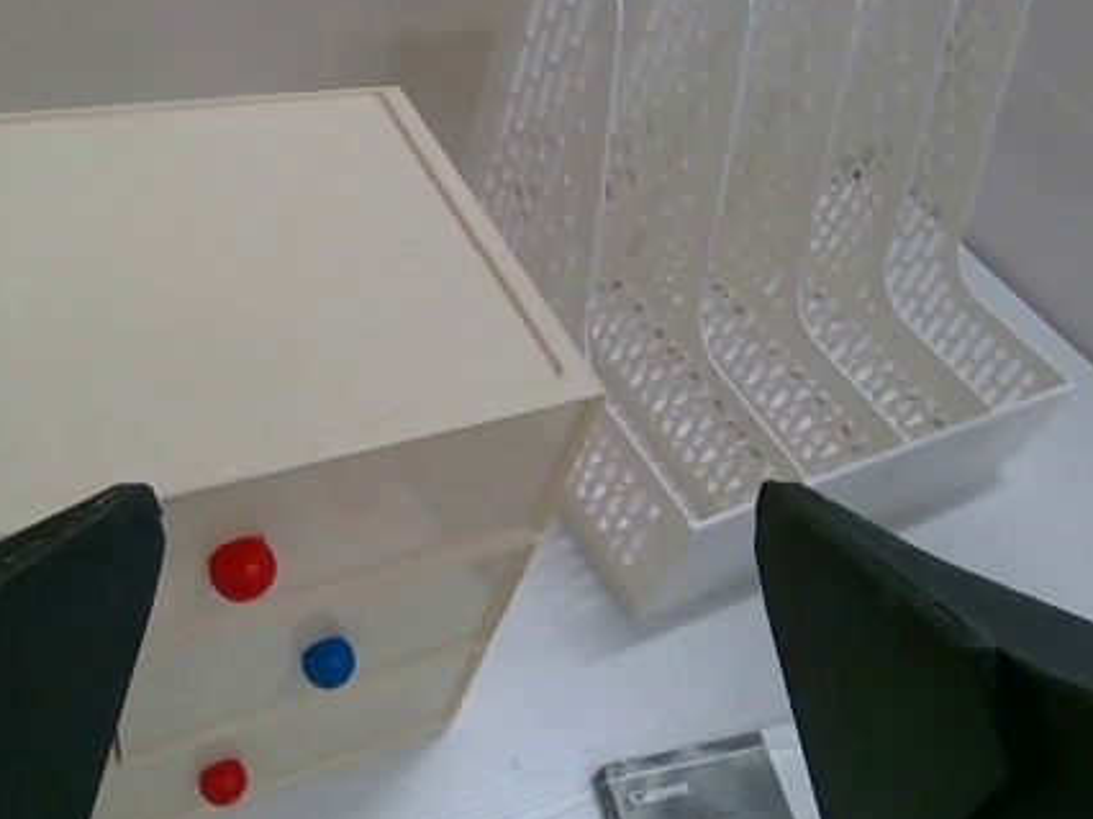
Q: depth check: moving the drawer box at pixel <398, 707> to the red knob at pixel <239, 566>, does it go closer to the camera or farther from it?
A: Closer
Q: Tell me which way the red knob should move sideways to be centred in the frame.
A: Right
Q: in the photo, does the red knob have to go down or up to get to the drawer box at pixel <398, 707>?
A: Down
